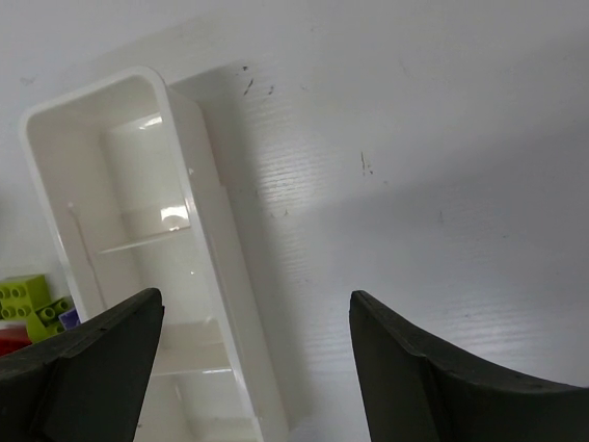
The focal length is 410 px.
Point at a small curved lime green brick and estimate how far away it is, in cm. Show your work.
Position in the image: (12, 299)
Edges: (11, 277), (22, 320)
Apparent size = √((22 - 11)² + (320 - 277)²) = 44 px
Physical size ≈ 3.5 cm
Distance = focal length · physical size / apparent size = 410 · 3.5 / 44 = 32.6 cm
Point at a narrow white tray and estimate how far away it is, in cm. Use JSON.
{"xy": [134, 200], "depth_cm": 28.7}
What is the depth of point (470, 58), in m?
0.22
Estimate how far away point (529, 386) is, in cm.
6.4
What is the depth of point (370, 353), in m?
0.12
